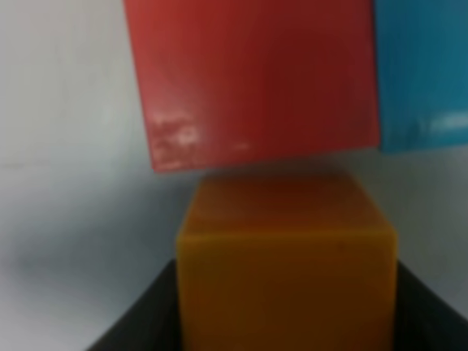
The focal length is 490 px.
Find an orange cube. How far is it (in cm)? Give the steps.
Pixel: (286, 266)
Edges: (176, 261), (396, 261)
Apparent size = 396 − 176 = 220 px
Actual size ≈ 4.2 cm
Distance = focal length × actual size / apparent size = 490 × 4.2 / 220 = 9.4 cm
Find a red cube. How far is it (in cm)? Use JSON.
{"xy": [253, 62], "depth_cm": 9.3}
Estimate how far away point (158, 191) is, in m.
0.126
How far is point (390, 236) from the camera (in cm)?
9.3
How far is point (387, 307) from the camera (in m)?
0.096
